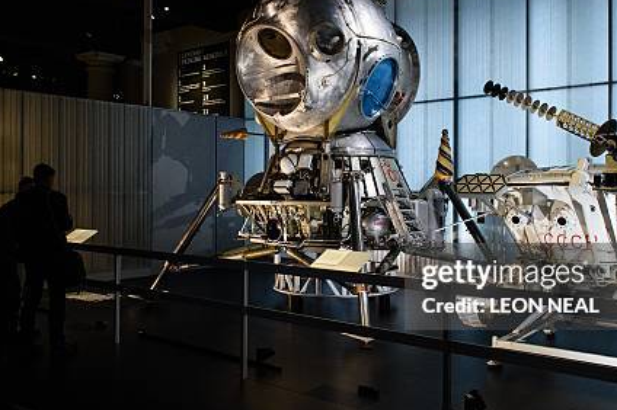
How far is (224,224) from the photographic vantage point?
1163 centimetres

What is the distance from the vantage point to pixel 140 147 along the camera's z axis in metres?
10.2

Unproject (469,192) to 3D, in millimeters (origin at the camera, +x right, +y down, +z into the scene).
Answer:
(1247, -97, 4903)

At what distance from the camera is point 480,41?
30.3 ft

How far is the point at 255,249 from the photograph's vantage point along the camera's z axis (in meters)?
6.67

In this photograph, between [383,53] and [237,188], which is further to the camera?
[237,188]

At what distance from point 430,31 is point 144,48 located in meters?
4.66

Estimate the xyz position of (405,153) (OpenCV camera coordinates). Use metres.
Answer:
(1.56, -0.84, 10.22)

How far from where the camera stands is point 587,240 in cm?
449

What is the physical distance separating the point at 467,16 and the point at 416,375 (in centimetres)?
642

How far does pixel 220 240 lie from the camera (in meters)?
11.5

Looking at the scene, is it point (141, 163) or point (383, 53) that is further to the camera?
point (141, 163)

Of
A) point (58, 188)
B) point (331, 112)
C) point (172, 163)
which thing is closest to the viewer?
point (331, 112)

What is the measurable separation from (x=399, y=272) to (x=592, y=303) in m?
4.39

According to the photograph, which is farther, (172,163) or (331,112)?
(172,163)

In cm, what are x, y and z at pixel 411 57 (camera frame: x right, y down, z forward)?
(105, -152, 647)

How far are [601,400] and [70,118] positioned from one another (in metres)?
7.77

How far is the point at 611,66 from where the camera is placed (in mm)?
8053

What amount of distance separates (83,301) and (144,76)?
4.44 meters

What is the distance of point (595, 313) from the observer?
302cm

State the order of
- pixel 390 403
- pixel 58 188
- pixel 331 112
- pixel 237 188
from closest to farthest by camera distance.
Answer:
pixel 390 403 < pixel 331 112 < pixel 237 188 < pixel 58 188

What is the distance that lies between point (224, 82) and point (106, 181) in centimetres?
445

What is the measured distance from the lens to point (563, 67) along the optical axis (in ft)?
27.9
